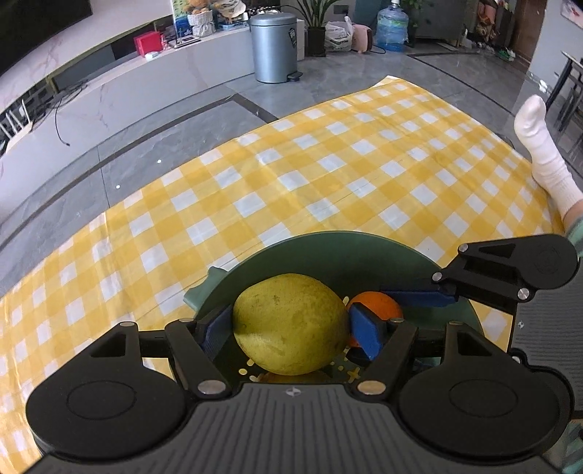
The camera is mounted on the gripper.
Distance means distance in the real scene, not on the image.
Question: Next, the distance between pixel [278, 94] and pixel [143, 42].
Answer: ~829 mm

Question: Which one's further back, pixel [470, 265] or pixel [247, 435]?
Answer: pixel [470, 265]

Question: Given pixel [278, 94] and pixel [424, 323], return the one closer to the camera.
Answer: pixel [424, 323]

